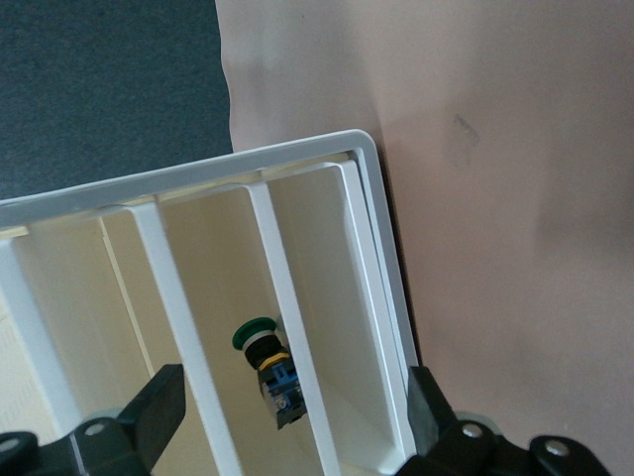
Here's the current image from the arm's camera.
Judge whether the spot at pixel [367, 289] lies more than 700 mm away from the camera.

nope

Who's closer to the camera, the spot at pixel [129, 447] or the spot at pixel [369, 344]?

spot at pixel [129, 447]

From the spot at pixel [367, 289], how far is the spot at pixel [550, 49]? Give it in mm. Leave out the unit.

181

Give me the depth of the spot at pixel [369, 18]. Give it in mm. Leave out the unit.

245

